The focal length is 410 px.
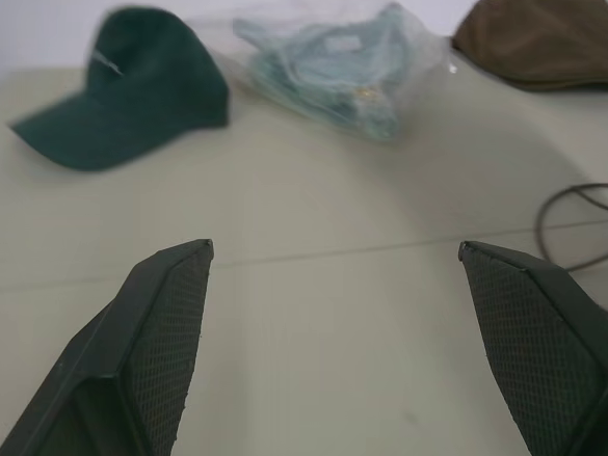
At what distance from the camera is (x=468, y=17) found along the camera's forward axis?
59.2cm

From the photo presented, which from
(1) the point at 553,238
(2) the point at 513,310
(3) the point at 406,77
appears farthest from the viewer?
(3) the point at 406,77

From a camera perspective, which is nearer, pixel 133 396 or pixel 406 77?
pixel 133 396

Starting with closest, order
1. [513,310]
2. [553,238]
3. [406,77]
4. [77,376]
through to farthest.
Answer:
[77,376] → [513,310] → [553,238] → [406,77]

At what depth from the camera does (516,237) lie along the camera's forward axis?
329 millimetres

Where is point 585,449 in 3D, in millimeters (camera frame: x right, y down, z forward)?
(43, 34, 62)

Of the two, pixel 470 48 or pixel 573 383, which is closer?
pixel 573 383

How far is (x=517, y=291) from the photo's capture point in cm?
7.8

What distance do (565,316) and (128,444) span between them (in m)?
0.072

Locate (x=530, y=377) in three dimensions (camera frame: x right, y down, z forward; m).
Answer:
(0.040, 0.027, 0.073)

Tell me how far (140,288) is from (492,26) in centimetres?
65.6

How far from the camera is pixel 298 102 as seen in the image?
0.459 metres

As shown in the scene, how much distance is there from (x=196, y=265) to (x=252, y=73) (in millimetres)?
442

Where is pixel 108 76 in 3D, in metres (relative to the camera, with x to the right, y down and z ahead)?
(-0.212, -0.165, 0.436)

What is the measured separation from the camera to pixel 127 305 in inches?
2.63

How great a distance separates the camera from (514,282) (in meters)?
0.079

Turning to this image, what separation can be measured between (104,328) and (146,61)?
1.419 feet

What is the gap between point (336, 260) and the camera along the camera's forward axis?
1.028ft

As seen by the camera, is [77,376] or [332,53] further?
[332,53]

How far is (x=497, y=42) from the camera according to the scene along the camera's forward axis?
1.864 feet

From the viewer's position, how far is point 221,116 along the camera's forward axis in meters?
0.445

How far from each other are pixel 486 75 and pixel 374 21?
0.186 m

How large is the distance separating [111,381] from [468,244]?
0.273 ft
